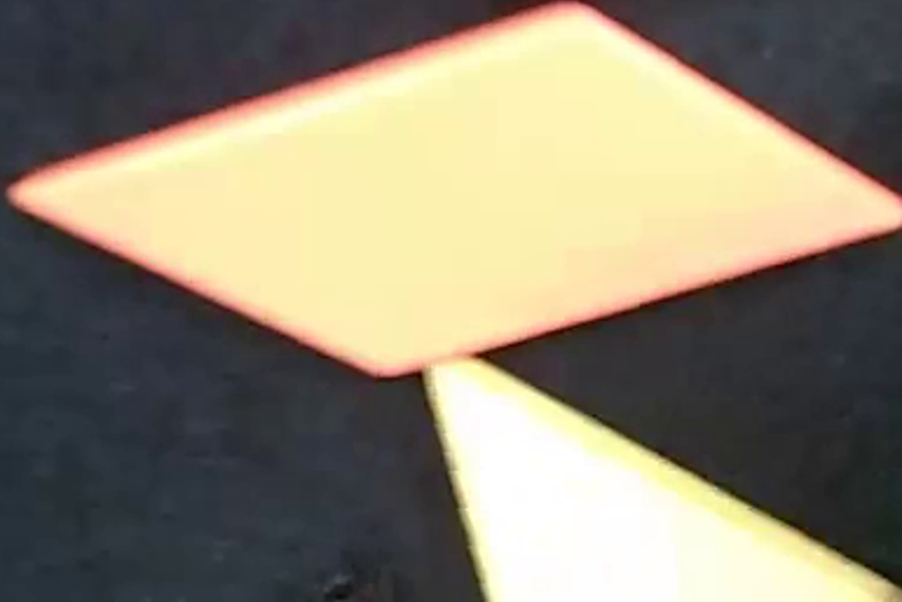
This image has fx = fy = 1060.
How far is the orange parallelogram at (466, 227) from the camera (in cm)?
9.6
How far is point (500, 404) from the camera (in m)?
0.108
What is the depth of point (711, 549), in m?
0.120
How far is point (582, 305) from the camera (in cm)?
10.3
